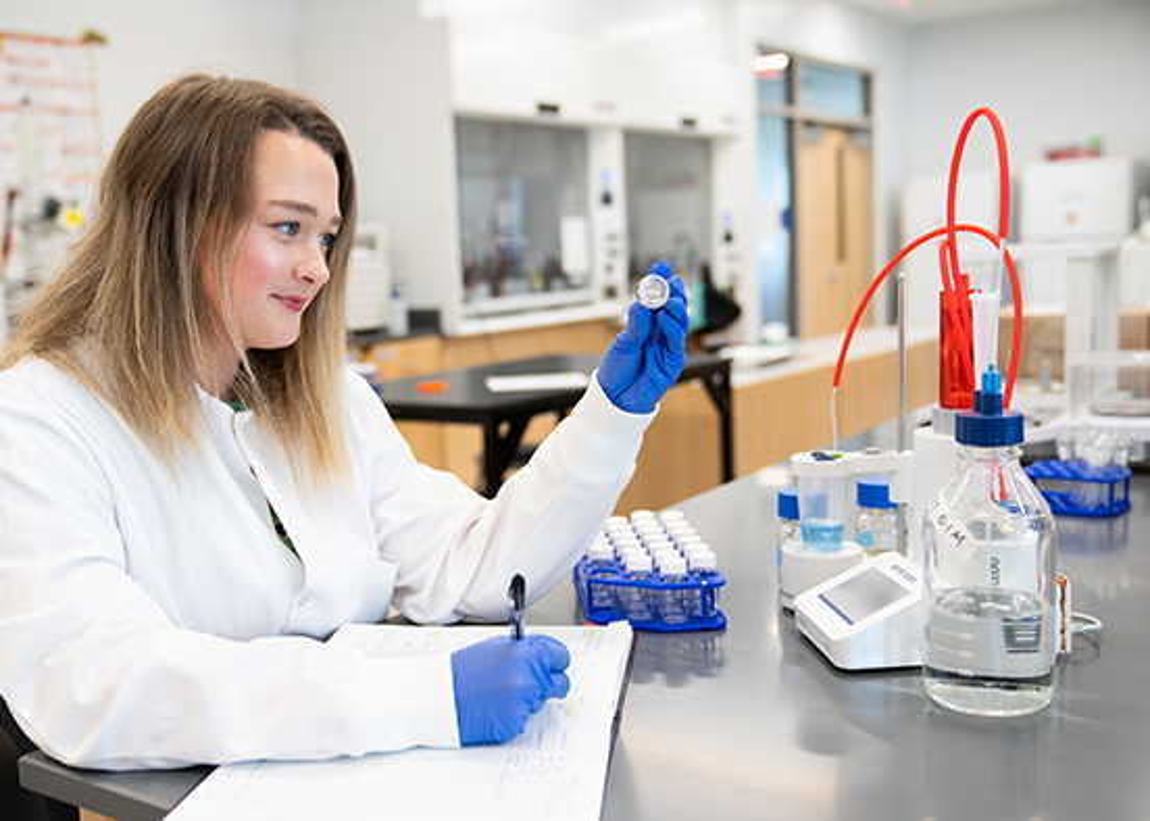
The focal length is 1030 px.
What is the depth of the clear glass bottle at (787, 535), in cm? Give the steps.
Edges: (781, 488), (779, 587)
Physical span ≈ 10.6 cm
Span in pixels = √((781 - 779)² + (587 - 488)²) = 99 px
Depth = focal length × physical span / span in pixels = 1030 × 10.6 / 99 = 110.3 cm
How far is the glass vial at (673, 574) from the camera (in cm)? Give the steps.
Edges: (673, 552), (674, 625)
Physical span ≈ 7.3 cm
Span in pixels = √((674 - 673)² + (625 - 552)²) = 73 px
Depth = focal length × physical span / span in pixels = 1030 × 7.3 / 73 = 103.0 cm
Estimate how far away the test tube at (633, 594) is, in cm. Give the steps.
Edges: (636, 550), (634, 622)
Physical span ≈ 7.4 cm
Span in pixels = √((636 - 634)² + (622 - 550)²) = 72 px
Depth = focal length × physical span / span in pixels = 1030 × 7.4 / 72 = 105.9 cm
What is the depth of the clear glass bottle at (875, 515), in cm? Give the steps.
Edges: (877, 475), (877, 554)
Physical span ≈ 8.5 cm
Span in pixels = 554 - 475 = 79 px
Depth = focal length × physical span / span in pixels = 1030 × 8.5 / 79 = 110.8 cm
